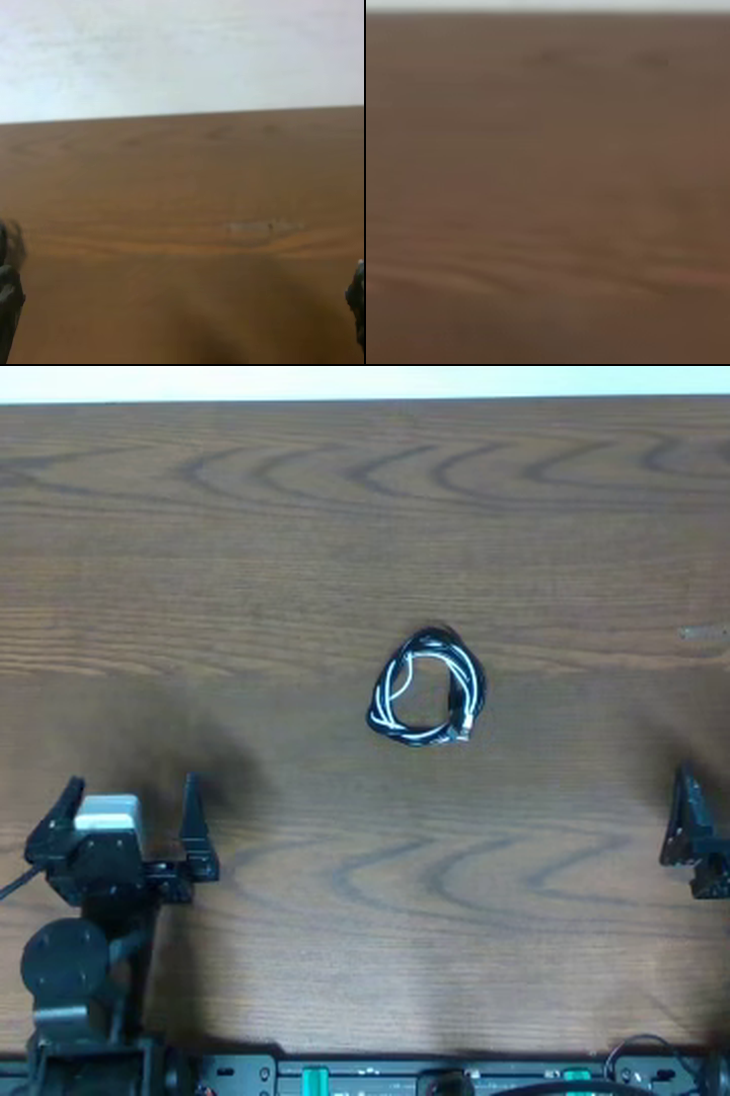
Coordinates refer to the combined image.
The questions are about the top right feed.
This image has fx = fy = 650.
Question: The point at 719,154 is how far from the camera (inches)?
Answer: 16.1 inches

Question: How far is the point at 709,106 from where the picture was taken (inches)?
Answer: 17.9 inches

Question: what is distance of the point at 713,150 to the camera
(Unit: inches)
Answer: 16.3 inches

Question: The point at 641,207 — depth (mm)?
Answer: 370 millimetres

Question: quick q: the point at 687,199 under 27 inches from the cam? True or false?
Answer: True

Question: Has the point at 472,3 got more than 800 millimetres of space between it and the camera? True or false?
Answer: False

